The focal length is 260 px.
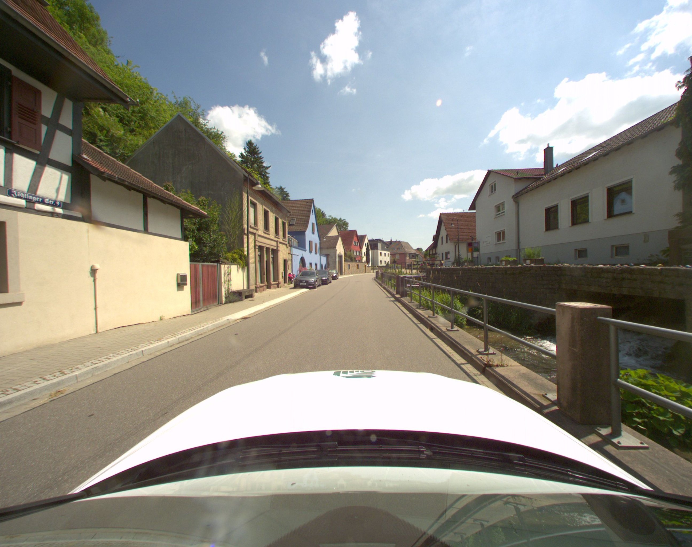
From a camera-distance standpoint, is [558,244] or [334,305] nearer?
[334,305]

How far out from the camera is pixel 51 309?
5.01 metres

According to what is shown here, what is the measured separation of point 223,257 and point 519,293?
13.5 metres

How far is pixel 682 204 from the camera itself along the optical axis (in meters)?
11.2

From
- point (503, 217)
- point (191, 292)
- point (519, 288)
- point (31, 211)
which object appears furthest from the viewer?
point (503, 217)

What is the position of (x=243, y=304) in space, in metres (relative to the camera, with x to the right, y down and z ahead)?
(-4.85, 1.47, 11.68)

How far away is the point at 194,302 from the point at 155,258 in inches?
112

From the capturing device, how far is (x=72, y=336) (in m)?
5.35

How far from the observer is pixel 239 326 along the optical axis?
7.35 metres

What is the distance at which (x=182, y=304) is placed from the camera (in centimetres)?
913

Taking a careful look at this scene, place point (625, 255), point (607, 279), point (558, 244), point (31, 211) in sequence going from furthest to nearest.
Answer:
point (558, 244)
point (625, 255)
point (607, 279)
point (31, 211)

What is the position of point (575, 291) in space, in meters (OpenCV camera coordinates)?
(7.03, 0.60, 8.08)

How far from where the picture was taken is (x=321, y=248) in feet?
166

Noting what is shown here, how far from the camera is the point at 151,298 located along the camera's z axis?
763 centimetres

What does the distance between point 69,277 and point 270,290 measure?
44.6 ft

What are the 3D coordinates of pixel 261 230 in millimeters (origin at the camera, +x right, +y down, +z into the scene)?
(-6283, -2844, 18137)

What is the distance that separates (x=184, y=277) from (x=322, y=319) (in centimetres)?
513

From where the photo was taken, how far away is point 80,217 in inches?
229

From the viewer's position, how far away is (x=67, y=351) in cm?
472

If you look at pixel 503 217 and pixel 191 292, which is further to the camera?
pixel 503 217

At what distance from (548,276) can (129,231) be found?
41.3ft

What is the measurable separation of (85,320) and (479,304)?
12.1 meters
